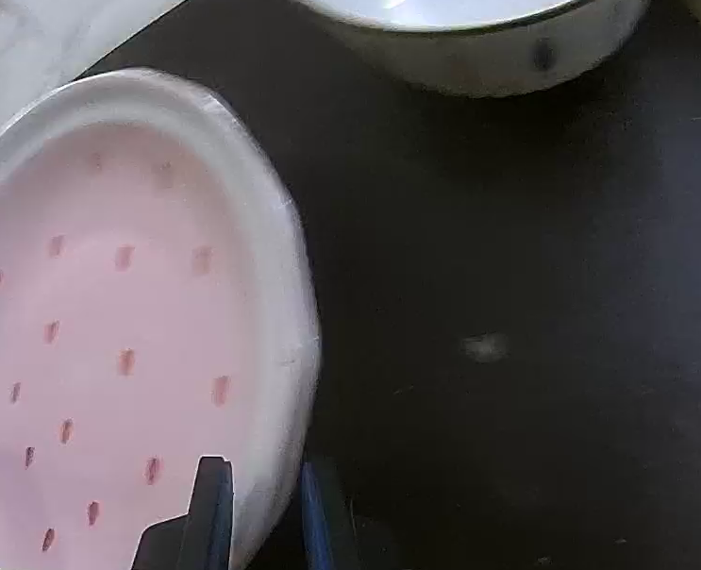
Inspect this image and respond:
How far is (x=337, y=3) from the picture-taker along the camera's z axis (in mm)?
153

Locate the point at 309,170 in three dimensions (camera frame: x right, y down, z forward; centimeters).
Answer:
(-1.3, -3.8, 19.2)

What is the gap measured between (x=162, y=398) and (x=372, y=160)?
9.8 cm

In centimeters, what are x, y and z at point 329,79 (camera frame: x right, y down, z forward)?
(-0.6, -7.2, 19.7)

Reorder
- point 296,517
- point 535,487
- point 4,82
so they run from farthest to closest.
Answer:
point 4,82 > point 296,517 > point 535,487

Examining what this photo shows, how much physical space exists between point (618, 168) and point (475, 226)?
0.047 metres

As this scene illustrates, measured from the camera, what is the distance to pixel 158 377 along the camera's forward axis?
0.547ft

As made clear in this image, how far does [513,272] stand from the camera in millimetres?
159

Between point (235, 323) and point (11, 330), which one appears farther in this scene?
point (11, 330)

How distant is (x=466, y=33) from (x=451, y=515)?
0.122m

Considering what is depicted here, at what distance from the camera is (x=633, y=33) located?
158mm

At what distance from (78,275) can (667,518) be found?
20.2 cm

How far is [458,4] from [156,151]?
0.353 ft

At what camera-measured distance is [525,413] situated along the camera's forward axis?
5.89 inches

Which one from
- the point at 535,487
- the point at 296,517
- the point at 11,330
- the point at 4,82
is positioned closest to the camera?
the point at 535,487

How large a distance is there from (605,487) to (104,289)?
16.7 centimetres

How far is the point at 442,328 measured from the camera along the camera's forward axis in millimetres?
163

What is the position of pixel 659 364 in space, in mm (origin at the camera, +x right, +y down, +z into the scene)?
(83, 19, 139)

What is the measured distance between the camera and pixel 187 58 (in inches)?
8.94

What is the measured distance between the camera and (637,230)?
0.148 m

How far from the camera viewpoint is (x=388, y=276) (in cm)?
17.3

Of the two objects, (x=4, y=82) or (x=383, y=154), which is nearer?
(x=383, y=154)
